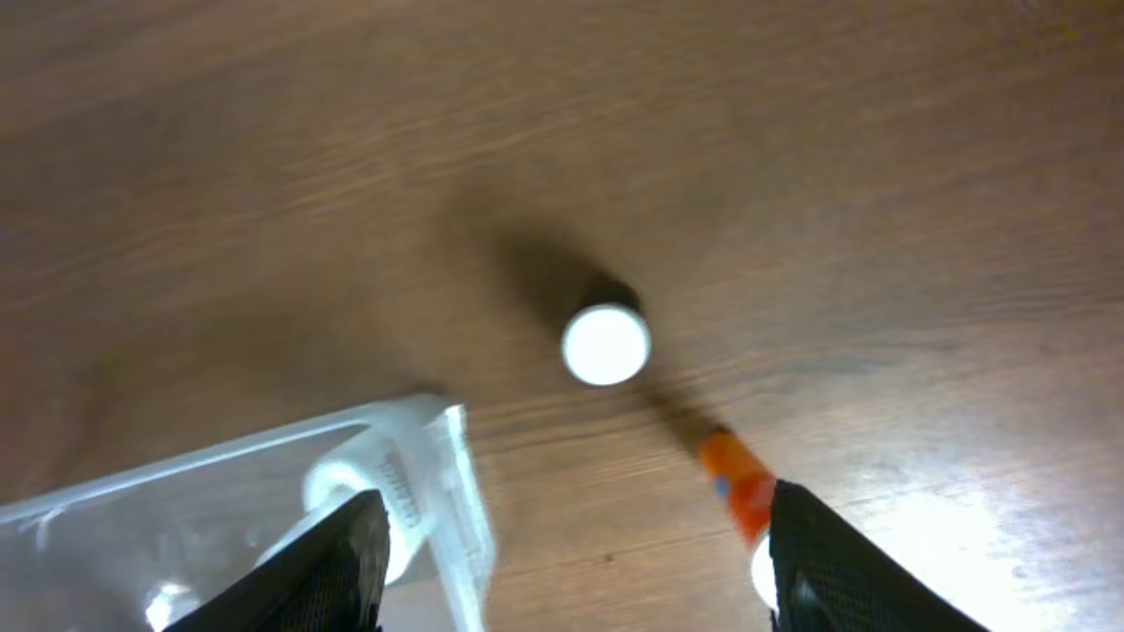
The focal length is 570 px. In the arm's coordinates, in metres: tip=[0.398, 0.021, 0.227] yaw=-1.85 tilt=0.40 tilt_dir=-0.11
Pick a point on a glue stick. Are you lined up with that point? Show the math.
Glue stick: pixel (736, 483)
Going straight down, the gripper lands at: (587, 362)
Offset right in the image ≈ 0.069 m
Offset up in the image ≈ -0.046 m
Image right, in the arm's axes = (cos(yaw), sin(yaw)) = (cos(-1.85), sin(-1.85)) = (-0.276, -0.961)
Image up, in the arm's axes = (-sin(yaw), cos(yaw)) = (0.961, -0.276)
Move = offset right × image right + offset up × image up = 0.069 × (-0.276, -0.961) + (-0.046) × (0.961, -0.276) = (-0.063, -0.054) m
Target = tip + move = (0.398, 0.021) + (-0.063, -0.054) = (0.335, -0.033) m
Distance to move = √((-0.063)² + (-0.054)²) = 0.083 m
Lined up (within 0.02 m)? 0.083 ≥ 0.02, so no
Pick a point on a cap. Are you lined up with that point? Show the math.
Cap: pixel (606, 344)
Going straight down, the gripper lands at: (587, 362)
Offset right in the image ≈ 0.010 m
Offset up in the image ≈ 0.020 m
Image right, in the arm's axes = (cos(yaw), sin(yaw)) = (cos(-1.85), sin(-1.85)) = (-0.276, -0.961)
Image up, in the arm's axes = (-sin(yaw), cos(yaw)) = (0.961, -0.276)
Move = offset right × image right + offset up × image up = 0.010 × (-0.276, -0.961) + 0.020 × (0.961, -0.276) = (0.016, -0.015) m
Target = tip + move = (0.398, 0.021) + (0.016, -0.015) = (0.414, 0.006) m
Distance to move = √(0.016² + (-0.015)²) = 0.022 m
Lined up (within 0.02 m)? 0.022 ≥ 0.02, so no
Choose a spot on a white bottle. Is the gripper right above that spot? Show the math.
White bottle: pixel (403, 504)
Going straight down, the gripper lands at: (587, 362)
Offset right in the image ≈ -0.077 m
Offset up in the image ≈ -0.052 m
Image right, in the arm's axes = (cos(yaw), sin(yaw)) = (cos(-1.85), sin(-1.85)) = (-0.276, -0.961)
Image up, in the arm's axes = (-sin(yaw), cos(yaw)) = (0.961, -0.276)
Move = offset right × image right + offset up × image up = -0.077 × (-0.276, -0.961) + (-0.052) × (0.961, -0.276) = (-0.029, 0.088) m
Target = tip + move = (0.398, 0.021) + (-0.029, 0.088) = (0.369, 0.109) m
Distance to move = √((-0.029)² + 0.088²) = 0.093 m
Lined up (within 0.02 m)? 0.093 ≥ 0.02, so no
